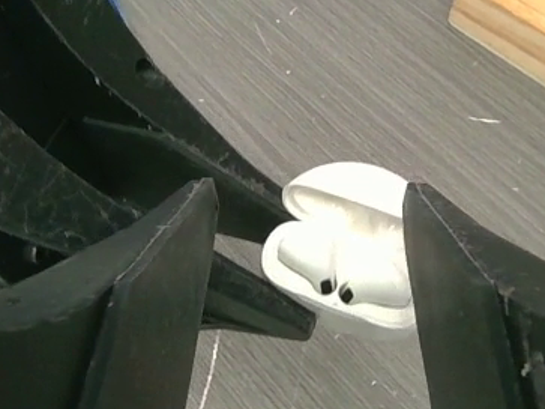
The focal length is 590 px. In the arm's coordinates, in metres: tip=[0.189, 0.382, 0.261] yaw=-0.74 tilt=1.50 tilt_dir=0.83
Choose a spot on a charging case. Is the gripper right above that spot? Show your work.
Charging case: at (346, 203)
Going straight down, the gripper lands at: (305, 233)
Error right in the picture ≈ 0.012 m
Error up in the picture ≈ 0.005 m
Picture right, in the arm's axes = (cos(yaw), sin(yaw)) = (cos(-0.74), sin(-0.74)) = (0.738, -0.674)
Picture up, in the arm's axes = (-sin(yaw), cos(yaw)) = (0.674, 0.738)
Move = error right × picture right + error up × picture up = 0.012 × (0.738, -0.674) + 0.005 × (0.674, 0.738) = (0.012, -0.004) m
New position = tip + move = (0.189, 0.382) + (0.012, -0.004) = (0.201, 0.378) m
Distance to move = √(0.012² + (-0.004)²) = 0.013 m
Lined up (within 0.02 m)? 0.013 < 0.02, so yes
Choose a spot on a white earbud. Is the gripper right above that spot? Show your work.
White earbud: at (373, 278)
Going straight down, the gripper lands at: (305, 233)
Error right in the picture ≈ 0.019 m
Error up in the picture ≈ -0.014 m
Picture right, in the arm's axes = (cos(yaw), sin(yaw)) = (cos(-0.74), sin(-0.74)) = (0.738, -0.674)
Picture up, in the arm's axes = (-sin(yaw), cos(yaw)) = (0.674, 0.738)
Move = error right × picture right + error up × picture up = 0.019 × (0.738, -0.674) + (-0.014) × (0.674, 0.738) = (0.005, -0.023) m
New position = tip + move = (0.189, 0.382) + (0.005, -0.023) = (0.194, 0.359) m
Distance to move = √(0.005² + (-0.023)²) = 0.024 m
Lined up (within 0.02 m)? 0.024 ≥ 0.02, so no
